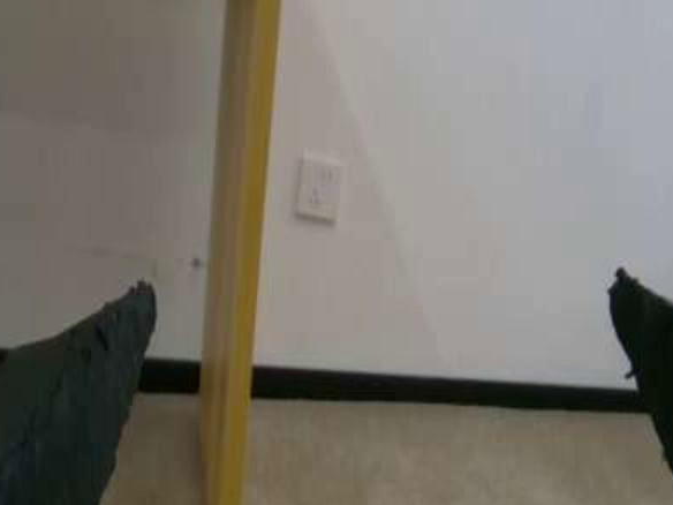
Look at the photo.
Looking at the picture, what's the actual width of the wall socket in meters? Format: JSON
Answer: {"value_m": 0.088}
